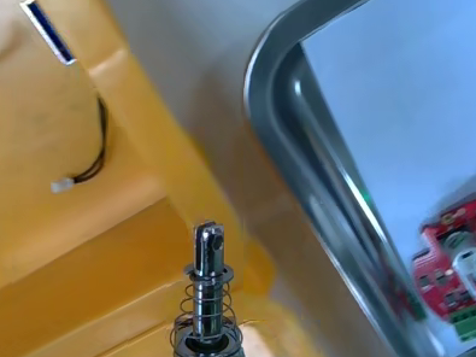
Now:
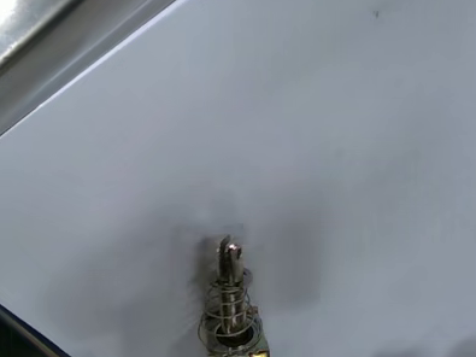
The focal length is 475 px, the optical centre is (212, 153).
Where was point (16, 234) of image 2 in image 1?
[338, 61]
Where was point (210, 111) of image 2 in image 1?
[439, 11]
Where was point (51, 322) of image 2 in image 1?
[338, 112]
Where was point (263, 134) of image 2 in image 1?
[459, 25]
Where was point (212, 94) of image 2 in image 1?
[442, 3]
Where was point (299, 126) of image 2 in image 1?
out of view
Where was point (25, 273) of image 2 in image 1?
[335, 82]
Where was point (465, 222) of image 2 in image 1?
out of view
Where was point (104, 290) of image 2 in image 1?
[368, 98]
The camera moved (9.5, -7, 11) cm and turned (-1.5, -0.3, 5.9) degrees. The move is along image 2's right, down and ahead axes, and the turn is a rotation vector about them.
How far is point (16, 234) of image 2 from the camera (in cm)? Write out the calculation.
In image 1: (338, 61)
Lens distortion: small
Without the rotation = (338, 61) rotated by (1.5, 0.3, -5.9) degrees = (331, 35)
Parallax in x = 331 - 16 = 315 px
Pixels from centre = 331 - 212 = 119 px
Depth = (focal length · move right - pixels from centre · move ahead) / parallax = (475 · 9.5 - 119 · 11) / 315 = (4512.5 - 1309) / 315 = 3203.5 / 315 = 10.2 cm
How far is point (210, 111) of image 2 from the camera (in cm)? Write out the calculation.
In image 1: (439, 11)
Lens distortion: small
Without the rotation = (439, 11) rotated by (1.5, 0.3, -5.9) degrees = (427, -26)
Parallax in x = 427 - 210 = 217 px
Pixels from centre = 427 - 212 = 215 px
Depth = (focal length · move right - pixels from centre · move ahead) / parallax = (475 · 9.5 - 215 · 11) / 217 = (4512.5 - 2365) / 217 = 2147.5 / 217 = 9.9 cm
